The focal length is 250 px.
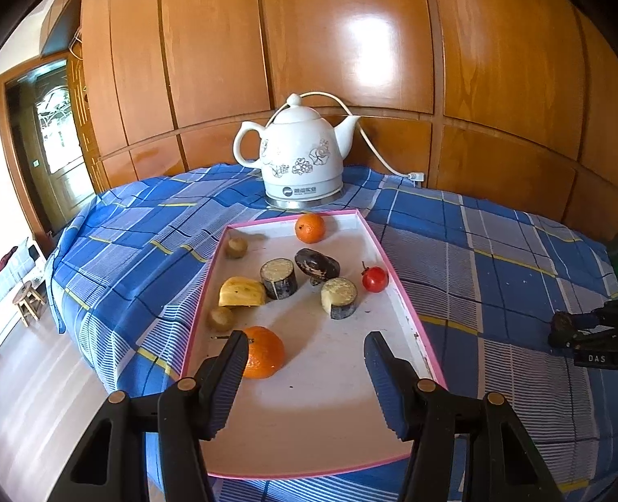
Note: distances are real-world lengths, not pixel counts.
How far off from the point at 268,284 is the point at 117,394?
185 mm

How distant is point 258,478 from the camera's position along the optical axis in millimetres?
95

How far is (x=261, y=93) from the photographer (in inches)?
20.70

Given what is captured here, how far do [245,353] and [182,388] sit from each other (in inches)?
1.56

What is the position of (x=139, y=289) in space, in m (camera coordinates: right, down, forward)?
(-0.206, 0.043, 0.251)

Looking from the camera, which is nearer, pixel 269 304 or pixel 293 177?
pixel 269 304

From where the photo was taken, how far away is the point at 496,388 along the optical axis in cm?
14.3

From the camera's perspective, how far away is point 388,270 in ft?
0.779

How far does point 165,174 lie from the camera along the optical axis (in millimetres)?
819

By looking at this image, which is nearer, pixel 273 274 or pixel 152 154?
pixel 273 274

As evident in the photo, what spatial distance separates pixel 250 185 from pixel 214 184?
145mm

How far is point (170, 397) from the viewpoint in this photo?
6.1 centimetres

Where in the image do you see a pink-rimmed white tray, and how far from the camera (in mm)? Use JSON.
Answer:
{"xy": [327, 406], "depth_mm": 155}

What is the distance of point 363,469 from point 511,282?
11.52 inches

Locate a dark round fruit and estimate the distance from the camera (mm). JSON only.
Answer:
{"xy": [317, 264], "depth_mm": 237}

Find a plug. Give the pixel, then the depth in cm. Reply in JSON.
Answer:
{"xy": [416, 176], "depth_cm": 47.8}

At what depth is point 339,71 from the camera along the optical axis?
43.4 cm

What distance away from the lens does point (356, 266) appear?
0.925 ft

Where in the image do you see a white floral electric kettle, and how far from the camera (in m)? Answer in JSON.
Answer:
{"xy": [299, 153], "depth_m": 0.375}

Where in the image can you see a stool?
(27,302)

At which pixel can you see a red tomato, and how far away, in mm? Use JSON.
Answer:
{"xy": [375, 278], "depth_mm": 236}

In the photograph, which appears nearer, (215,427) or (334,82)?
(215,427)

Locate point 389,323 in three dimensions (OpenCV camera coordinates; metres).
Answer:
(0.074, 0.065, 0.213)
